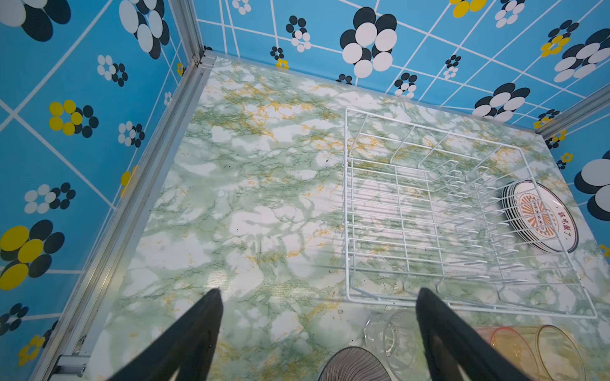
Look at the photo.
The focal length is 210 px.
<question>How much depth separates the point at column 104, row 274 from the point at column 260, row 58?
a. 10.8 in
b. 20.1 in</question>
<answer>a. 10.8 in</answer>
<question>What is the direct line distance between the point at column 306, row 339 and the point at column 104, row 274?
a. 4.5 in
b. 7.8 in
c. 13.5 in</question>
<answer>c. 13.5 in</answer>
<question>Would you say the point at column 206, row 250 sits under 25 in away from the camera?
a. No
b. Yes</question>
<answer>b. Yes</answer>
